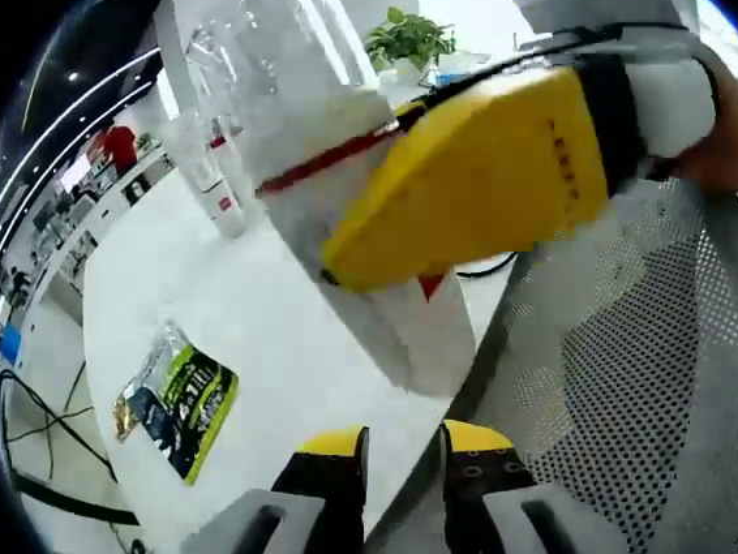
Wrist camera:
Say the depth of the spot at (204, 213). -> Roughly 42.6 cm.
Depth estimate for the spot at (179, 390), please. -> Roughly 19.6 cm.
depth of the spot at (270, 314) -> Roughly 23.7 cm.
